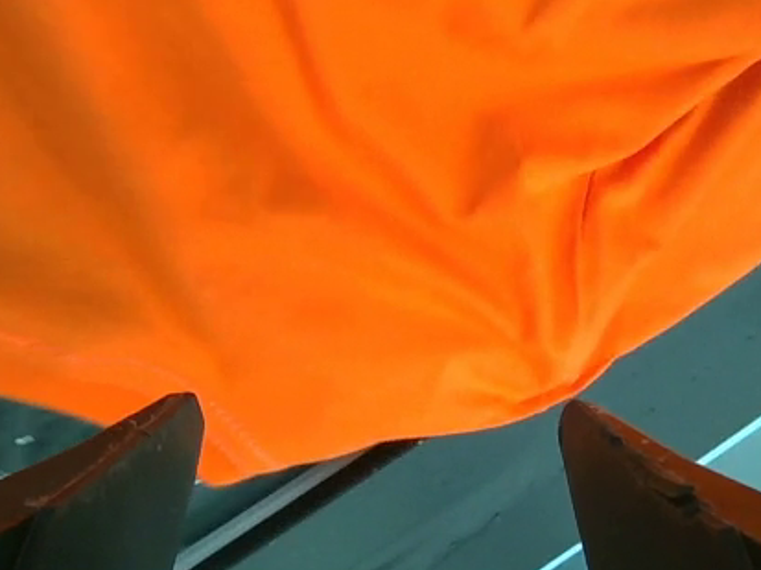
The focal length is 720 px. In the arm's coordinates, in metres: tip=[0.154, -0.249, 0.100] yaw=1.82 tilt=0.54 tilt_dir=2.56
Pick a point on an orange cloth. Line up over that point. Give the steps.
Orange cloth: at (347, 159)
Spot straight below the gripper: (280, 272)
Error right in the image: about 0.022 m
Error up in the image: about 0.030 m
Image right, in the arm's axes = (cos(yaw), sin(yaw)) = (cos(1.82), sin(1.82)) = (-0.247, 0.969)
Image up, in the arm's axes = (-sin(yaw), cos(yaw)) = (-0.969, -0.247)
Move = error right * image right + error up * image up = 0.022 * (-0.247, 0.969) + 0.030 * (-0.969, -0.247) = (-0.035, 0.014) m
Target = tip + move = (0.154, -0.249) + (-0.035, 0.014) = (0.119, -0.235) m
Distance to move = sqrt((-0.035)^2 + 0.014^2) = 0.038 m
Already lined up (within 0.02 m)? 0.038 >= 0.02, so no
